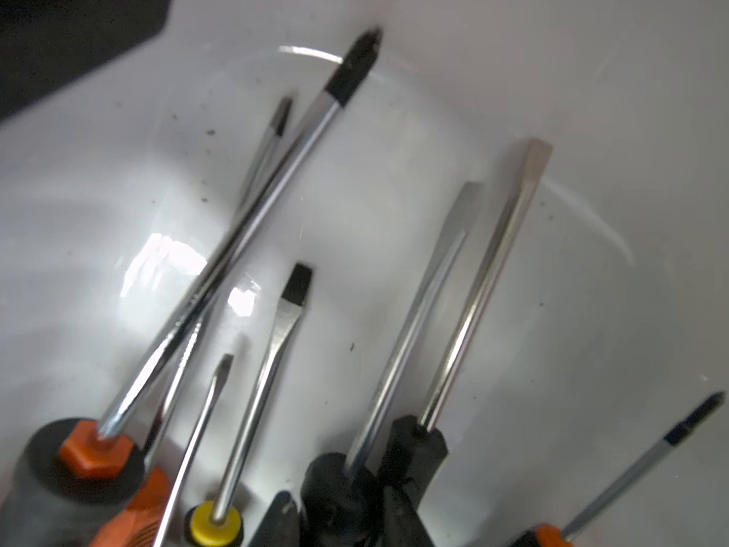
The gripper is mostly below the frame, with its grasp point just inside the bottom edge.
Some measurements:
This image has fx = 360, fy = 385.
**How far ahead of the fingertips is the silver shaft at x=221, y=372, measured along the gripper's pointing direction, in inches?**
1.5 inches

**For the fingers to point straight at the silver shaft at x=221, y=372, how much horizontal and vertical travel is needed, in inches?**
left: 1.5 inches, up: 0.6 inches

